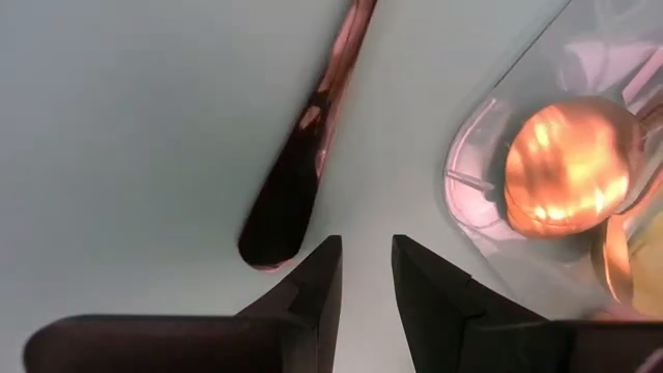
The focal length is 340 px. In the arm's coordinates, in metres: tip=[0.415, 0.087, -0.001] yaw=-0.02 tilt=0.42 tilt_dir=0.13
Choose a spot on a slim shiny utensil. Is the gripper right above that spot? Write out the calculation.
Slim shiny utensil: pixel (280, 216)
Going straight down, the gripper lands at: (348, 233)
Gap right in the image ≈ -0.024 m
Gap up in the image ≈ 0.011 m
Image right, in the arm's axes = (cos(yaw), sin(yaw)) = (cos(-0.02), sin(-0.02)) = (1.000, -0.020)
Image up, in the arm's axes = (-sin(yaw), cos(yaw)) = (0.020, 1.000)
Move = gap right * image right + gap up * image up = -0.024 * (1.000, -0.020) + 0.011 * (0.020, 1.000) = (-0.024, 0.011) m
Target = tip + move = (0.415, 0.087) + (-0.024, 0.011) = (0.391, 0.098) m
Length of the move = sqrt((-0.024)^2 + 0.011^2) = 0.026 m
Lined up (within 0.02 m)? 0.026 >= 0.02, so no
